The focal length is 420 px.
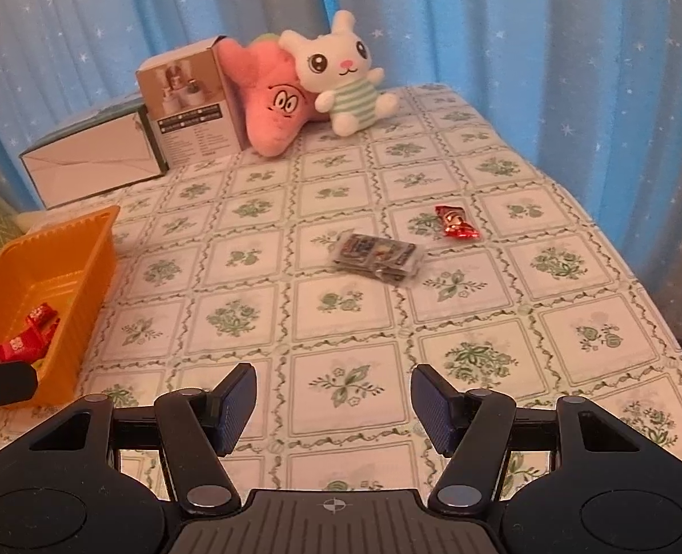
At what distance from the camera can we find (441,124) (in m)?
0.60

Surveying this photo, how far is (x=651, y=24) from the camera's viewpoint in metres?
0.59

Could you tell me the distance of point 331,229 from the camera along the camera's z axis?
45.6 centimetres

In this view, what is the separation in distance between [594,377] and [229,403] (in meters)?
0.28

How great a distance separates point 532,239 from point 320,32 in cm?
58.4

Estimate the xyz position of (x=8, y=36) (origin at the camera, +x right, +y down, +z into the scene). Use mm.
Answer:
(-979, -709, 818)

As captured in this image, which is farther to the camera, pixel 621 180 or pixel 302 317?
pixel 621 180

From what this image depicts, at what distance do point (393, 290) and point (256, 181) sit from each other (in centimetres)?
28.9

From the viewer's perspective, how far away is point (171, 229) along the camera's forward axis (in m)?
0.52

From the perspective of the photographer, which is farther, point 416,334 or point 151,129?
point 151,129

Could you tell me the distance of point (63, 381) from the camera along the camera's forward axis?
32.1 cm

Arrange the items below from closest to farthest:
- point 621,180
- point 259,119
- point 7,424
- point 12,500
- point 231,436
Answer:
point 12,500 < point 231,436 < point 7,424 < point 259,119 < point 621,180

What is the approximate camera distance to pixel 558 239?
0.38 metres

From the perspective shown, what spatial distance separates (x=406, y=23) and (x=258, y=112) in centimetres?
34.6

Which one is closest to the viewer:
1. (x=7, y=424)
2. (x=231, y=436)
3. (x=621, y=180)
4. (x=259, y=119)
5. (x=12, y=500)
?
(x=12, y=500)

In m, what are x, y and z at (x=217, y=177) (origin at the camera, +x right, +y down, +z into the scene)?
(-0.183, -0.148, 0.605)

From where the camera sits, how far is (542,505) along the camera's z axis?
0.05 m

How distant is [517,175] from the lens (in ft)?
1.53

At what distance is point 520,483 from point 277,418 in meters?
0.17

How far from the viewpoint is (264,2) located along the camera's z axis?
0.69 meters

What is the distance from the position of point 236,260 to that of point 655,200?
3.445ft

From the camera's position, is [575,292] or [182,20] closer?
[575,292]

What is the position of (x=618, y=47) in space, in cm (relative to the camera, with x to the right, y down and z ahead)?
(55.3, -45.1, 62.0)
